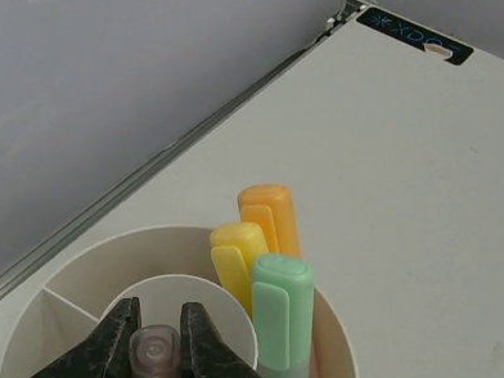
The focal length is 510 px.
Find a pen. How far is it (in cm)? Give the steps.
Position in the image: (283, 278)
Opposite edges: (255, 324), (311, 324)
Size in the image = 311 - 255 = 56 px
True size ≈ 2.1 cm
Depth = focal length · true size / size in the image = 510 · 2.1 / 56 = 19.1 cm
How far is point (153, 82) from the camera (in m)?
0.398
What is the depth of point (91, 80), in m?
0.348
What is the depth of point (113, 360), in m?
0.097
